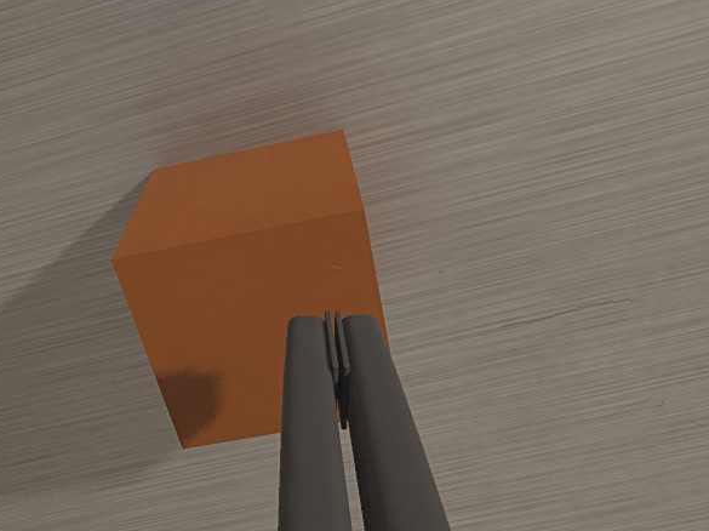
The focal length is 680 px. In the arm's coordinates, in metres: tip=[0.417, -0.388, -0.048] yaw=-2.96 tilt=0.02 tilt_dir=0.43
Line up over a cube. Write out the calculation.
Cube: pixel (242, 277)
Going straight down, the gripper lands at: (325, 287)
Offset right in the image ≈ -0.017 m
Offset up in the image ≈ 0.003 m
Image right, in the arm's axes = (cos(yaw), sin(yaw)) = (cos(-2.96), sin(-2.96)) = (-0.984, -0.181)
Image up, in the arm's axes = (-sin(yaw), cos(yaw)) = (0.181, -0.984)
Move = offset right · image right + offset up · image up = -0.017 · (-0.984, -0.181) + 0.003 · (0.181, -0.984) = (0.017, 0.000) m
Goal = tip + move = (0.417, -0.388) + (0.017, 0.000) = (0.434, -0.388) m
Length of the move = √(0.017² + 0.000²) = 0.017 m
Lined up before moving (within 0.02 m)? 0.017 < 0.02, so yes
